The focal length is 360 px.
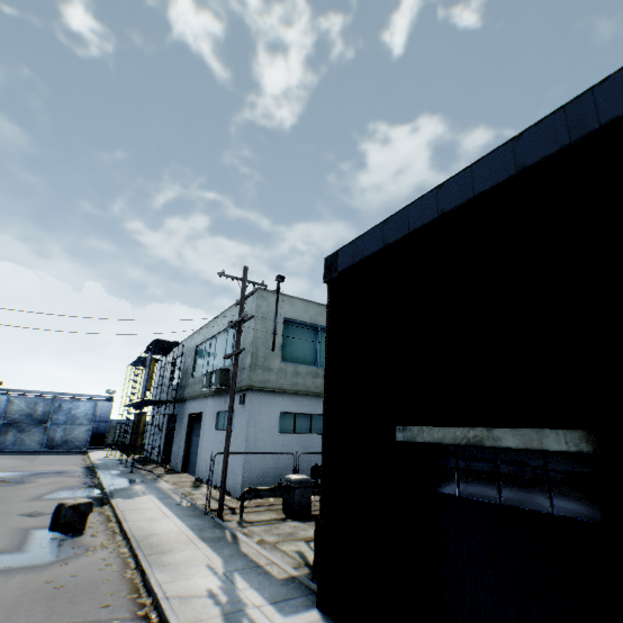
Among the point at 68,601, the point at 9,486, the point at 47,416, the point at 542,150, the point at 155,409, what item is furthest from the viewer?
the point at 47,416

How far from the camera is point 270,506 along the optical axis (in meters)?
14.8

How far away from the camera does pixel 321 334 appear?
2008cm

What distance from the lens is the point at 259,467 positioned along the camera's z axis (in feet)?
53.7

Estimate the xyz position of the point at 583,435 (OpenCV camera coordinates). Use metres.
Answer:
(2.79, 1.28, 3.57)

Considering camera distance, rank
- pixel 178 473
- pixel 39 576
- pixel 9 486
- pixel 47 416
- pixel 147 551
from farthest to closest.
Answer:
1. pixel 47 416
2. pixel 178 473
3. pixel 9 486
4. pixel 147 551
5. pixel 39 576

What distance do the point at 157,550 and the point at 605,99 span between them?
1197 cm

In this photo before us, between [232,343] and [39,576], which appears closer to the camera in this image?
[39,576]

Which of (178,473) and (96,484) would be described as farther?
(178,473)

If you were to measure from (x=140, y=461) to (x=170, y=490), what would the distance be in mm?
15357

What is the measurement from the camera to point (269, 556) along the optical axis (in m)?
9.06

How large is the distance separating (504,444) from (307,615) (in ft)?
16.1

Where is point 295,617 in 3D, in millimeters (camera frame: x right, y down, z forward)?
(-280, 5379, 6098)

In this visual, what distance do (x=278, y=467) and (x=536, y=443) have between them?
1480cm

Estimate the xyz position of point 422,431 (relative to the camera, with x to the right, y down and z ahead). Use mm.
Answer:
(1662, 1805, 5272)

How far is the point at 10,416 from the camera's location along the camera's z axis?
38.7 meters

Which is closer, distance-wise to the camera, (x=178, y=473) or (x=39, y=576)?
(x=39, y=576)

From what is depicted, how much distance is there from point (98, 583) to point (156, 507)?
667 cm

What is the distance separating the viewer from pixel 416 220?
14.4ft

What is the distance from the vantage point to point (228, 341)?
21.1 metres

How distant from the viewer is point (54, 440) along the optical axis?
40056 millimetres

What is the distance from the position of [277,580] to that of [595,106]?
30.7 feet

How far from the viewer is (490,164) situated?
3.63 m
